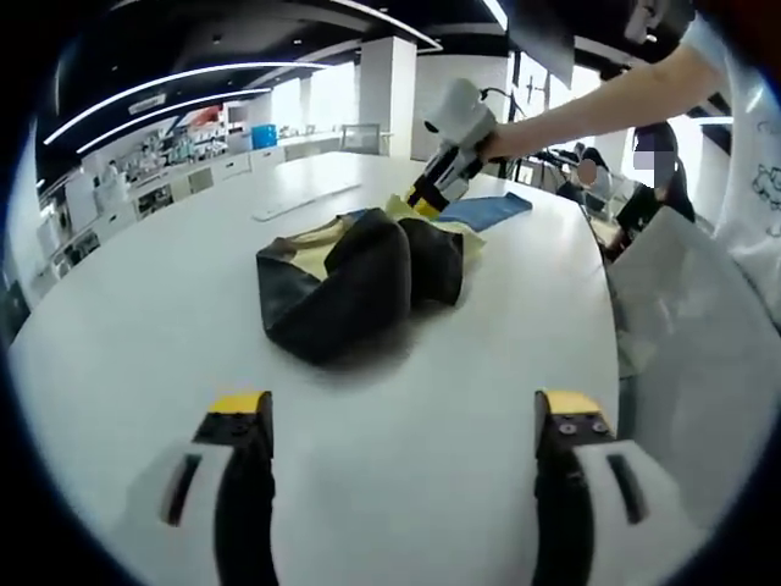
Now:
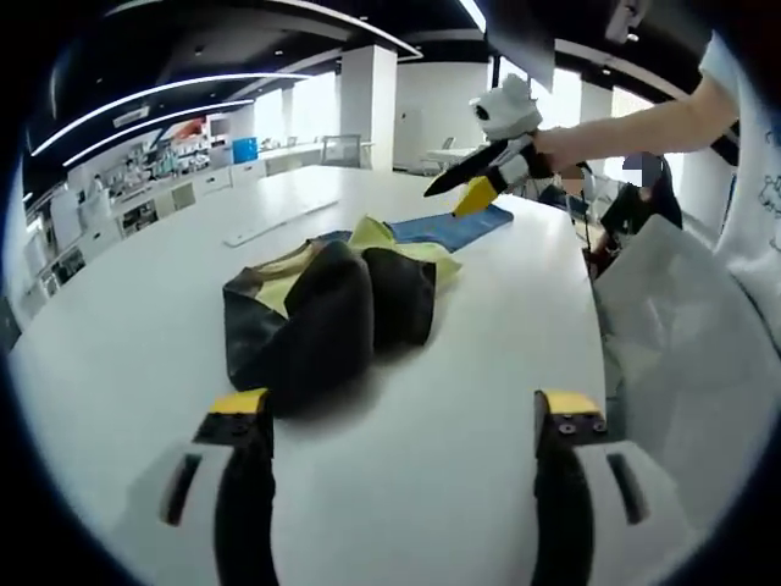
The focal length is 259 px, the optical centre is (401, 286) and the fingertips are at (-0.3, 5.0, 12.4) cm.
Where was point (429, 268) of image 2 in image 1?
[457, 239]
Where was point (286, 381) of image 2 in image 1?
[322, 333]
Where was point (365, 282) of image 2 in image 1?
[403, 243]
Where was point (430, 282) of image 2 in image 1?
[458, 252]
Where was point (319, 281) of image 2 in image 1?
[361, 241]
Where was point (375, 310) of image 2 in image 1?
[411, 268]
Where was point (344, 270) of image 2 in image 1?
[384, 232]
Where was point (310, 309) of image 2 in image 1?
[351, 266]
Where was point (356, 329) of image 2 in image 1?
[395, 284]
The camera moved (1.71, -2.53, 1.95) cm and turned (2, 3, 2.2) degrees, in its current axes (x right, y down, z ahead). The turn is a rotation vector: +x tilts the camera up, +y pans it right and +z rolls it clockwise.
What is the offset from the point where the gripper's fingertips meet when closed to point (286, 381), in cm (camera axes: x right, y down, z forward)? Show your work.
Match in image 1: (322, 333)
Lens distortion: too large to triangulate
Depth by eye ≈ 16.6 cm
Right of the camera ≈ -8.4 cm
Down from the camera ≈ 6.9 cm
From the fingertips = (right, down, depth) - fingertips = (-8.4, 6.9, 16.6) - (-0.3, 5.0, 12.4) = (-8.1, 1.9, 4.2) cm
Between the fingers? no
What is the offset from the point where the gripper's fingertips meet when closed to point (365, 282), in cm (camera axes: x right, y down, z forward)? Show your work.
Match in image 1: (403, 243)
Lens distortion: small
Without the rotation = (403, 243) rotated by (-2, -3, -2.2) degrees = (388, 252)
Disparity in y = 252 - 282 = -30 px
Pixels from centre = 252 - 286 = -34 px
Depth = (focal length · move down - pixels from centre · move ahead) / disparity = (259 · (-2.53) - (-34) · 1.95) / (-30) = (-655.27 - (-66.3)) / (-30) = -588.97 / (-30) = 19.6 cm
Right of the camera = (x - centre x) · depth / focal length = (365 - 401) · 19.6 / 259 = -2.7 cm
Down from the camera = (y - centre y) · depth / focal length = (282 - 286) · 19.6 / 259 = -0.3 cm
From the fingertips = (right, down, depth) - fingertips = (-2.7, -0.3, 19.6) - (-0.3, 5.0, 12.4) = (-2.4, -5.3, 7.2) cm
Between the fingers? no
